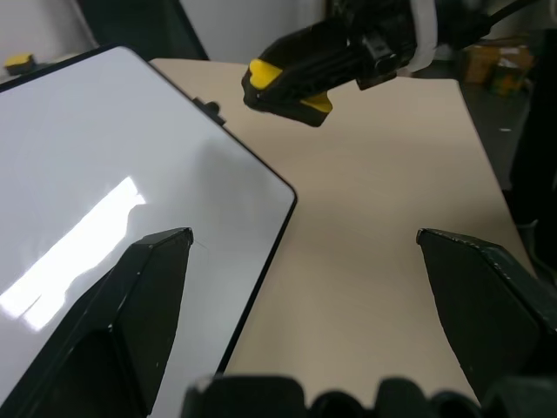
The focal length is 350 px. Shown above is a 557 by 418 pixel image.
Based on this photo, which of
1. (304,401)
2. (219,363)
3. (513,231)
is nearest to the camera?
(304,401)

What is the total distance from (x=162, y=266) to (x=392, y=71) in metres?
0.19

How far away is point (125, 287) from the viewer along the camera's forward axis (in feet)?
0.21

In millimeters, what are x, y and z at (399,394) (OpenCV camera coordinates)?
(19, 28, 52)

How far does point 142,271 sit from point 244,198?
214 mm

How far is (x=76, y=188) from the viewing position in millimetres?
198

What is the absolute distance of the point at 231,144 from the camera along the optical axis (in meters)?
0.30

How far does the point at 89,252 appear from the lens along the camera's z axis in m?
0.19

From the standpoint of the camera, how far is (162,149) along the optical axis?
0.25 metres

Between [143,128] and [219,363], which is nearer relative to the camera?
[219,363]

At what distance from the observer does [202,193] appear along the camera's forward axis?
0.840ft

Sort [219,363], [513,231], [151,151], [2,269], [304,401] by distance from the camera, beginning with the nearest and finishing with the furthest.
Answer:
[304,401], [2,269], [219,363], [151,151], [513,231]

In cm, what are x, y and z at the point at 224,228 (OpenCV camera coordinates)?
(-4.0, 1.2, 25.3)

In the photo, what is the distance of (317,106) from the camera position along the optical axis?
0.783 feet

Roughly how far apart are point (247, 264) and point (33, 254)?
0.13m

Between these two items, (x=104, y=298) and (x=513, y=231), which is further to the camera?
(x=513, y=231)

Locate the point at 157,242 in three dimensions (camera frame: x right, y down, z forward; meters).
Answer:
(-0.028, 0.007, 0.079)

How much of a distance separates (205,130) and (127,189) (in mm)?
97

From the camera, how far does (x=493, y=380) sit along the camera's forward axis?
0.225 ft

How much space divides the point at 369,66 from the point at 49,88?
0.20m

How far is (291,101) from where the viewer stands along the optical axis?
0.752 feet

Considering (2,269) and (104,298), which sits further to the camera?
(2,269)

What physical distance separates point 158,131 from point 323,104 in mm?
124
